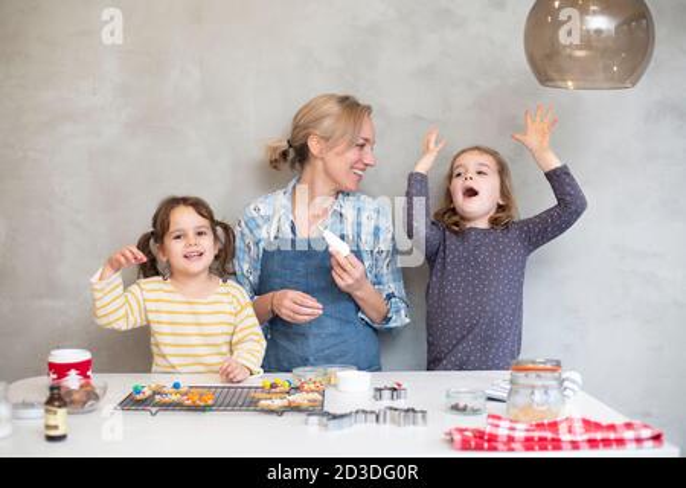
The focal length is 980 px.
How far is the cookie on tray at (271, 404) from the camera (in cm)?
188.9
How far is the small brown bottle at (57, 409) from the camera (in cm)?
167.7
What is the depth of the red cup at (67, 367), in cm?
207.6
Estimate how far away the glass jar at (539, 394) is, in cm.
176.7
